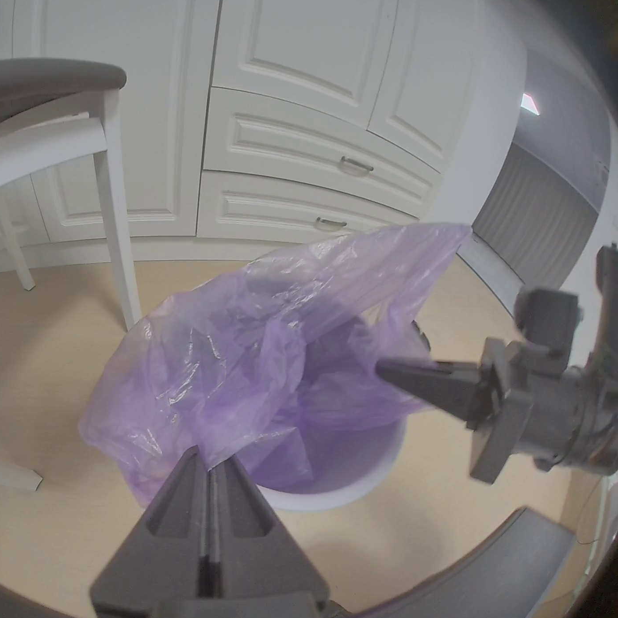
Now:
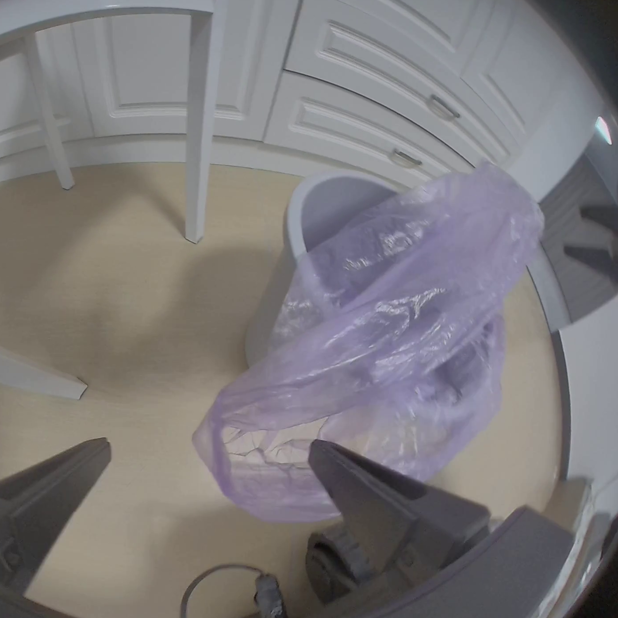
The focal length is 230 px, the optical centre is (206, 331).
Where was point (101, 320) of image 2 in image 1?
[53, 417]
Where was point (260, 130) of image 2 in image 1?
[192, 226]
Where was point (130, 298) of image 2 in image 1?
[79, 395]
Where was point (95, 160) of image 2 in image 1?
[53, 262]
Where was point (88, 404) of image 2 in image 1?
[43, 495]
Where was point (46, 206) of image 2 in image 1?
[9, 306]
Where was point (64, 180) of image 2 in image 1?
[24, 281]
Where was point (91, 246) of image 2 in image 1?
[46, 346]
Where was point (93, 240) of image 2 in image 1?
[48, 341]
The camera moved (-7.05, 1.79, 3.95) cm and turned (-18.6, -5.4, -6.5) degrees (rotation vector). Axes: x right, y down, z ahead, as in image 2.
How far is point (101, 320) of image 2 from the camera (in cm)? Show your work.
In image 1: (53, 417)
Lens distortion: too large to triangulate
Depth by eye ~ 35.0 cm
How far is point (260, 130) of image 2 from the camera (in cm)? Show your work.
In image 1: (192, 226)
Lens distortion: too large to triangulate
Depth by eye ~ 41.4 cm
